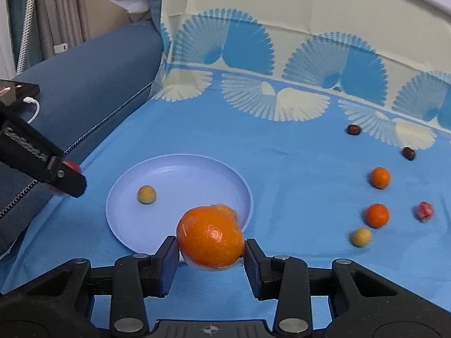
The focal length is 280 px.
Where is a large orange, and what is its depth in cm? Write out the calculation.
Location: (210, 240)
Edges: (206, 205), (214, 269)
Size in pixels = √((214 − 206)² + (269 − 205)²) = 64 px
Actual size ≈ 3.2 cm
Distance from the camera = focal length × actual size / size in pixels = 280 × 3.2 / 64 = 14.0 cm
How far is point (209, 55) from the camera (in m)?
0.665
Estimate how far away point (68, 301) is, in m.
0.063
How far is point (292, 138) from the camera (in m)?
0.524
